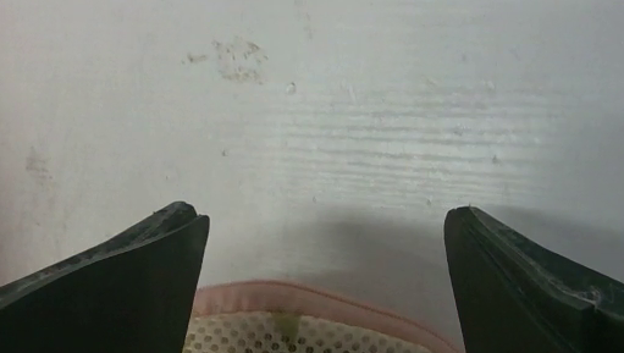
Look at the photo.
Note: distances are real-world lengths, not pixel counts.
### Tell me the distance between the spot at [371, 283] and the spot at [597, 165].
About 8.5 cm, straight-line.

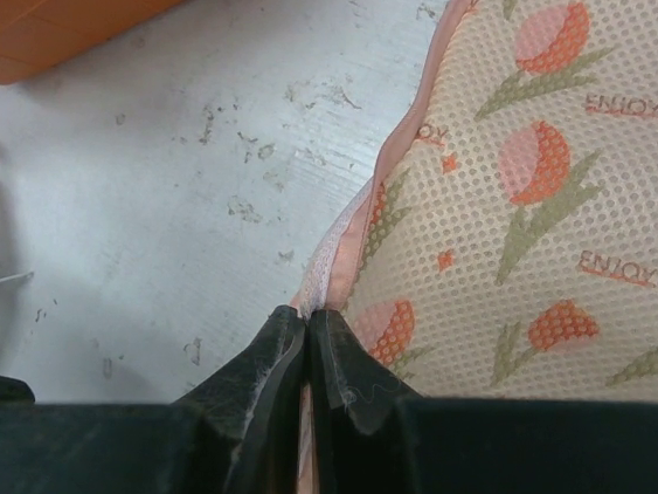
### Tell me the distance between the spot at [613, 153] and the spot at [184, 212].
About 20.3 cm, straight-line.

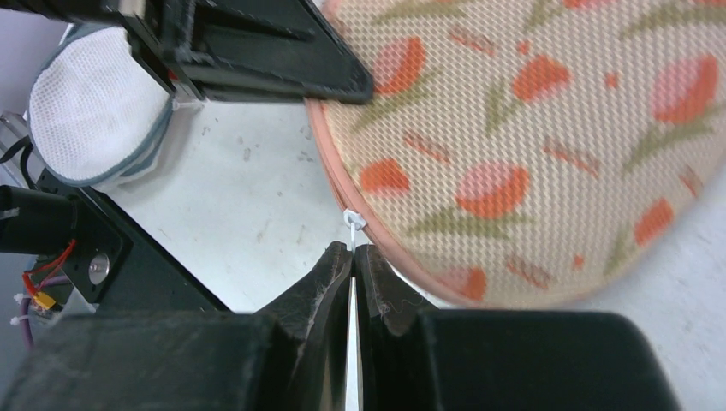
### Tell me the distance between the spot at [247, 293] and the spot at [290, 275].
About 4.1 cm, straight-line.

